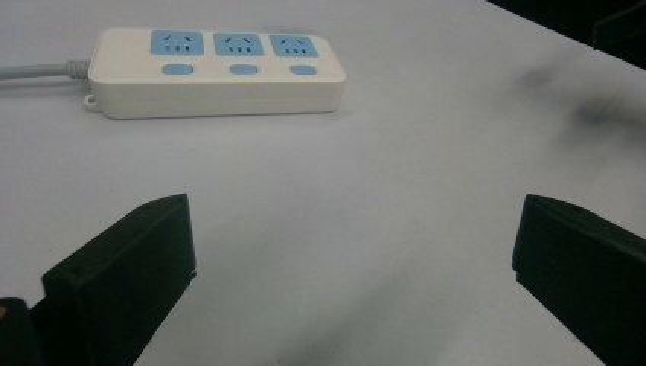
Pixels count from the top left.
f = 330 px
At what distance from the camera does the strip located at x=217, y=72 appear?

Depth: 216 millimetres.

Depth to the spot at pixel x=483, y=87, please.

The spot at pixel x=483, y=87 sits about 332 millimetres away.

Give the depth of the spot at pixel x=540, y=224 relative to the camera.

Around 78 millimetres.

